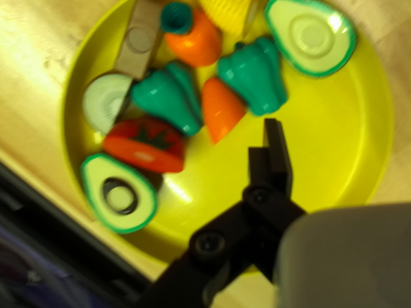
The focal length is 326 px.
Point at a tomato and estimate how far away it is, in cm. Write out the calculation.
Location: (145, 145)
Edge pixels: (110, 130), (184, 154)
Size in the image = √((184 - 110)² + (154 - 130)²) = 78 px
Real size ≈ 5.2 cm
Distance = focal length · real size / size in the image = 326 · 5.2 / 78 = 21.7 cm
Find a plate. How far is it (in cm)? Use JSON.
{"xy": [327, 142], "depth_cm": 27.7}
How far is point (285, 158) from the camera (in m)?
0.12
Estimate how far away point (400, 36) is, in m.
0.26
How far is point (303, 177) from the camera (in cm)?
28.7
